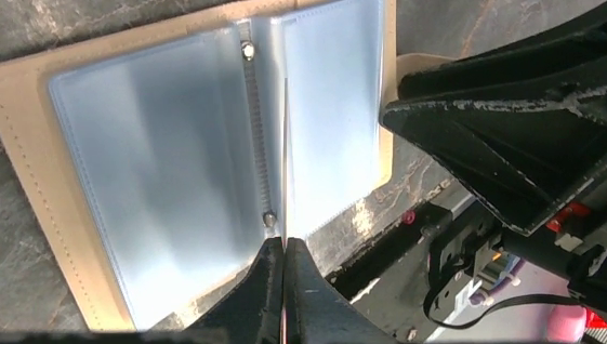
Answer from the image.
How far is point [467, 264] from where the picture was taken? Roughly is fine.

35 cm.

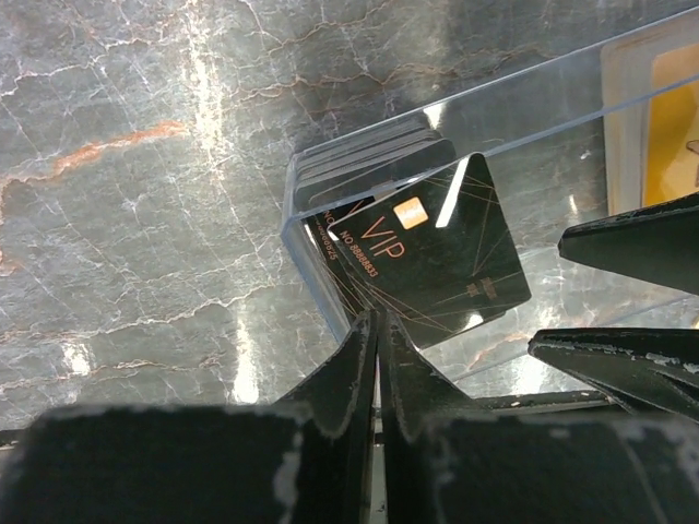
How far is point [667, 60] from where the picture was taken? Roughly is fine.

16 cm.

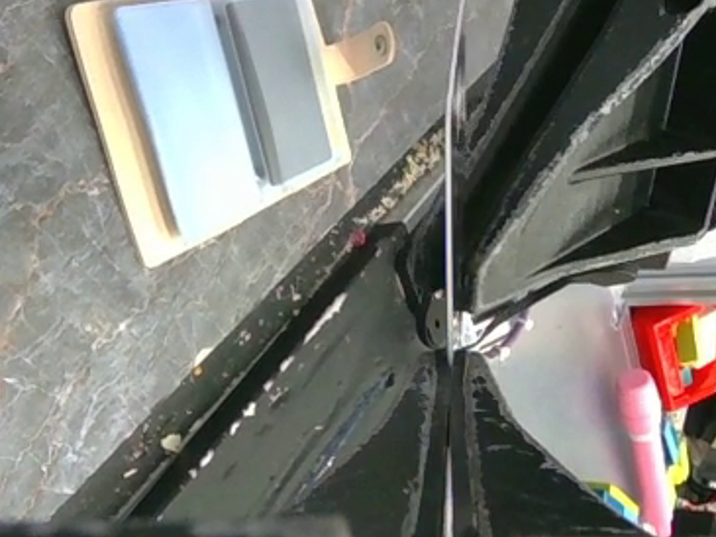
How far is point [385, 494] from where the picture was taken? Roughly is fine.

8 cm.

